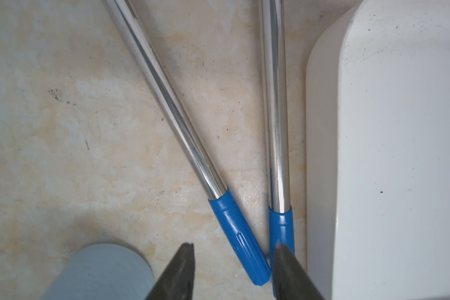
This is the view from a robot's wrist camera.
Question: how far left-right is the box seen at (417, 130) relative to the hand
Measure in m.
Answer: My estimate is 0.203 metres to the right.

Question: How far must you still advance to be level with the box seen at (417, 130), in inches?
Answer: 5.0 inches from the fingertips.

